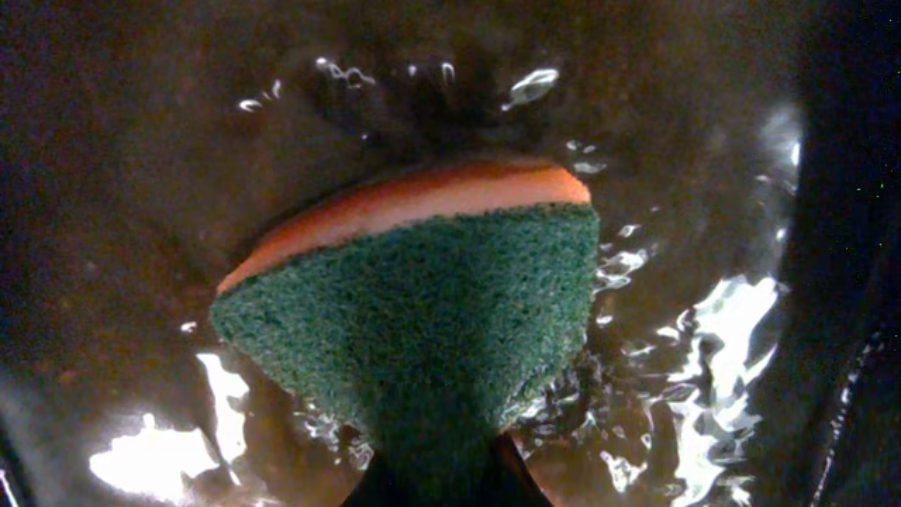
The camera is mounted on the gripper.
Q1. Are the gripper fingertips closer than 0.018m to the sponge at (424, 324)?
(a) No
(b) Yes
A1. (a)

